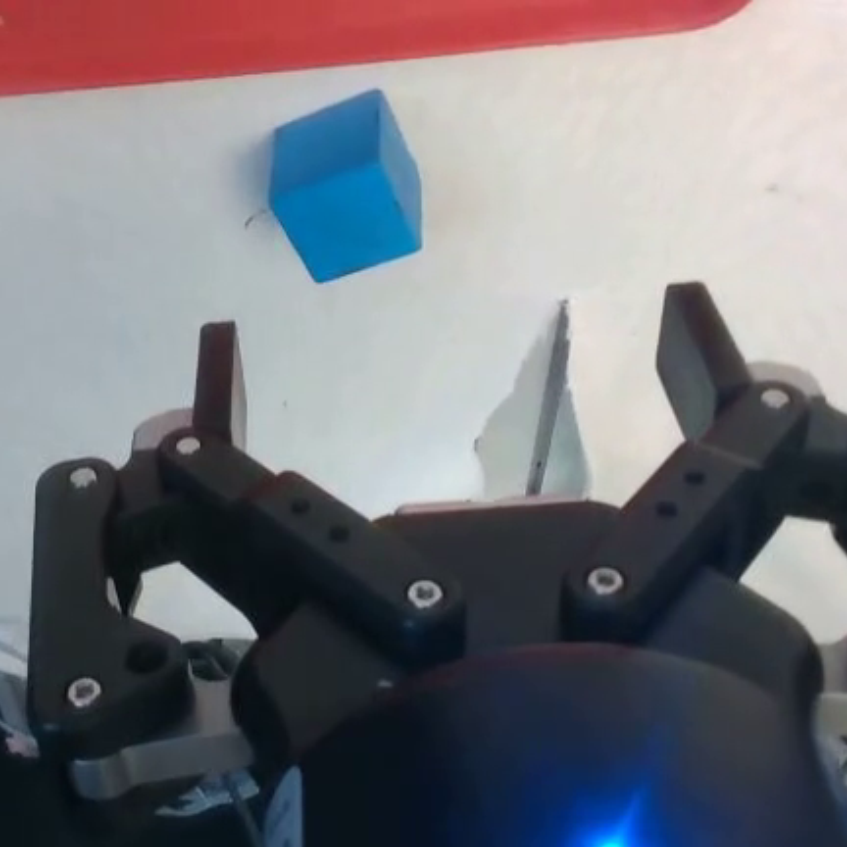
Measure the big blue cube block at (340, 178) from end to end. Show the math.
Physical span ≈ 6.9 cm
Edges: (314, 112), (374, 266)
Apparent span = √((374 - 314)² + (266 - 112)²) = 165 px
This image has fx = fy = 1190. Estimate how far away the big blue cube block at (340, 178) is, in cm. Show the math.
Distance from the camera = focal length · physical span / apparent span = 1190 · 6.9 / 165 = 49.8 cm
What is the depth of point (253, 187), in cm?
53.8
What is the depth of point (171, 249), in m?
0.570
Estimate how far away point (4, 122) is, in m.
0.522
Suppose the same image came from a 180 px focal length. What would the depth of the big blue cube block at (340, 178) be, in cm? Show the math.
Distance from the camera = focal length · physical span / apparent span = 180 · 6.9 / 165 = 7.5 cm
